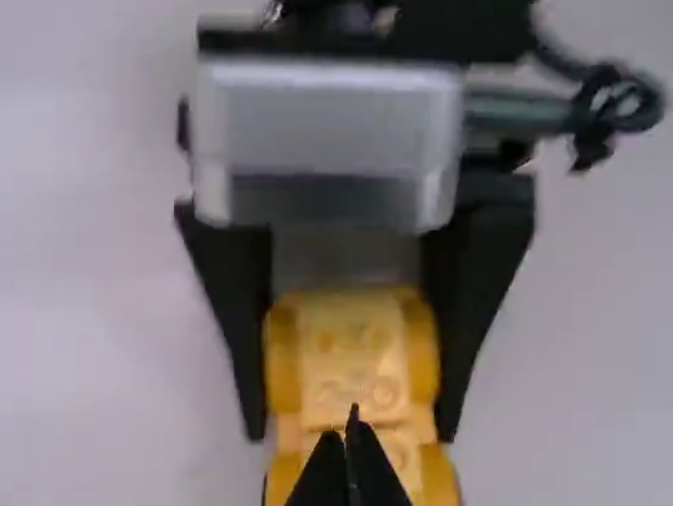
### I'd like the distance from the camera to the point at (x=327, y=423).
A. 480 mm
B. 211 mm
C. 140 mm
D. 319 mm
C.

### From the point at (x=41, y=288), how far is the point at (x=180, y=387)?
A. 42 mm
B. 74 mm
C. 23 mm
B.

### I'm wondering how far the point at (x=327, y=423) is from the point at (x=101, y=322).
A. 232 mm
B. 494 mm
C. 109 mm
C.

### Find the distance between the point at (x=101, y=322) and the camera.
A. 280 mm
B. 136 mm
C. 195 mm
D. 95 mm
C.

### Depth of the point at (x=460, y=209) from the viewer?
A. 77 mm
B. 142 mm
B.

